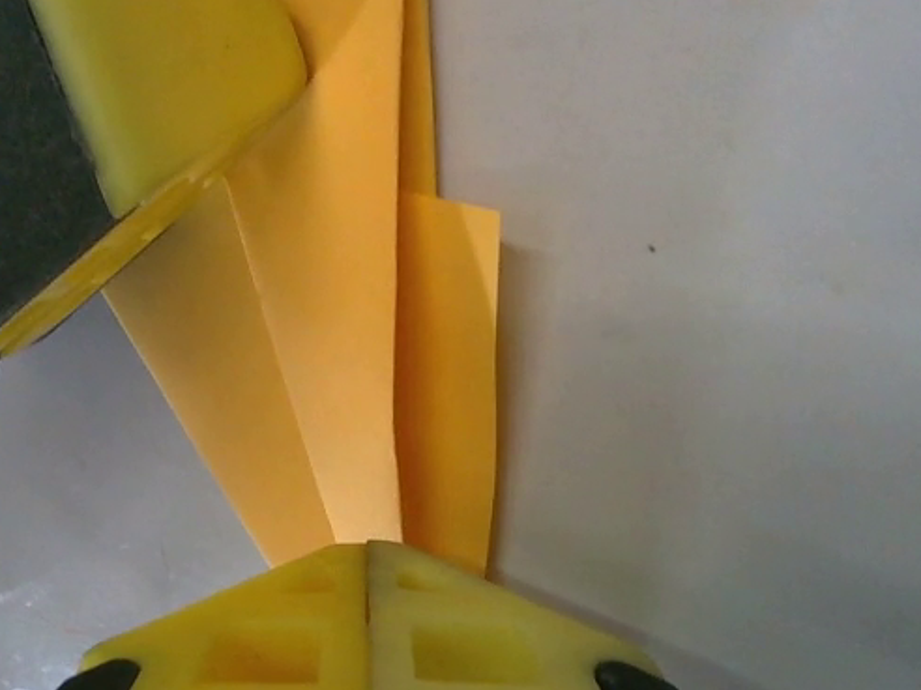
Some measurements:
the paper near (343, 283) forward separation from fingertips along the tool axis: 3.2 centimetres
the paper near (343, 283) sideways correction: left: 0.4 centimetres
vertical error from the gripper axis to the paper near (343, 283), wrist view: up: 2.8 centimetres
